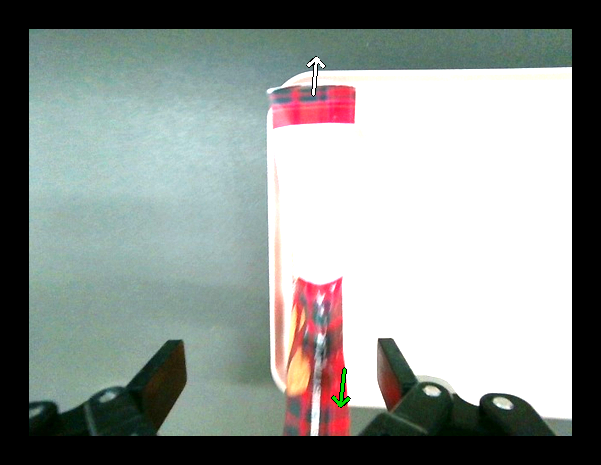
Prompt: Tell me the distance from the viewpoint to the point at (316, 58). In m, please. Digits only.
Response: 0.242

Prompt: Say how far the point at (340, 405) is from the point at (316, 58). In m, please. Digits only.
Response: 0.233

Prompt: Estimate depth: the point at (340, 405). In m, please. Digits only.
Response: 0.178

